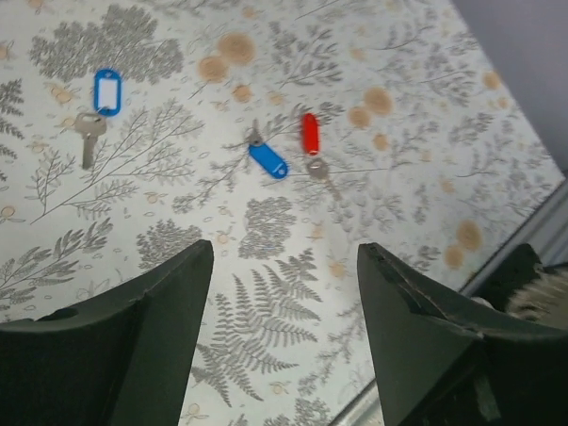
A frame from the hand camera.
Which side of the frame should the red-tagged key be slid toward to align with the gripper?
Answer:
left
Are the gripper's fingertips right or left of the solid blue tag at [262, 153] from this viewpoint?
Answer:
right
